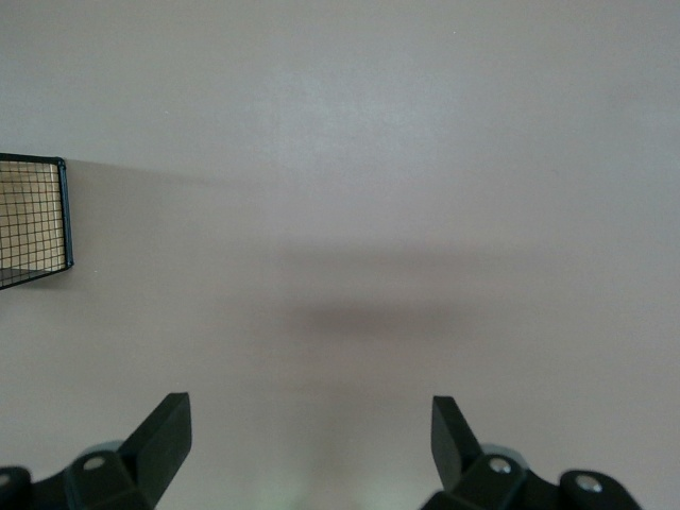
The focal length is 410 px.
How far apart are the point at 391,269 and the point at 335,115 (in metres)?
0.222

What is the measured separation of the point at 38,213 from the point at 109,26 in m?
0.264

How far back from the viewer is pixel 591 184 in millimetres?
543

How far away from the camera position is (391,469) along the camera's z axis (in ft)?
2.106

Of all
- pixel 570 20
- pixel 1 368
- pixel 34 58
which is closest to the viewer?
pixel 570 20

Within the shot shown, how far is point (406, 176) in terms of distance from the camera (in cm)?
55.3

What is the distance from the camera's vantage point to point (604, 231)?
0.554 meters

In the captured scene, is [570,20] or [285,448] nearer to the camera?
[570,20]

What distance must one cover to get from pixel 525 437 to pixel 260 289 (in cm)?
45.7

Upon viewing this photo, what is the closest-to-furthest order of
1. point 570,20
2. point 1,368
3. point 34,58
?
point 570,20 → point 34,58 → point 1,368

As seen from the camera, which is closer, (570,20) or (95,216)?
(570,20)

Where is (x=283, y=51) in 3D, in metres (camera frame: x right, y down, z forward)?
(-0.077, -0.266, 0.530)

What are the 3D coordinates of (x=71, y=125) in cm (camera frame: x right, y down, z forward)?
(-37.4, -18.0, 56.2)

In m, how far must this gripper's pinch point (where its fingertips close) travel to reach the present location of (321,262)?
0.422

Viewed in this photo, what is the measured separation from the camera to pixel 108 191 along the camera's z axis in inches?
22.76

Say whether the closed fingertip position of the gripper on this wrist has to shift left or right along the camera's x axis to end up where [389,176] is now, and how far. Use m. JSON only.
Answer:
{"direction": "right", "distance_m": 0.074}

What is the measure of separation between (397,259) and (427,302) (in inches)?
2.97

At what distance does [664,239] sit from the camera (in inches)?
21.76

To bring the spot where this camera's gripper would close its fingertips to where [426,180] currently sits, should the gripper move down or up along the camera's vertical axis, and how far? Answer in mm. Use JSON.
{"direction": "up", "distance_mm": 163}

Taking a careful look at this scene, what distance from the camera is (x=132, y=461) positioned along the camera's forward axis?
114 mm

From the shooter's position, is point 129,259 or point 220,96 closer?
point 220,96

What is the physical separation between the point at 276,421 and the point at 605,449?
1.646 feet

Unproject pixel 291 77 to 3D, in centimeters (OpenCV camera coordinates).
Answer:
(-6.7, -23.5, 53.5)

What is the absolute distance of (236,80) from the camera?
21.25 inches

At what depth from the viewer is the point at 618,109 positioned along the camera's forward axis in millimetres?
523

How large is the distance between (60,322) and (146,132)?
32.1 centimetres

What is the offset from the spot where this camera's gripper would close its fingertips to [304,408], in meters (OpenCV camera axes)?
(-0.048, 0.173, 0.465)
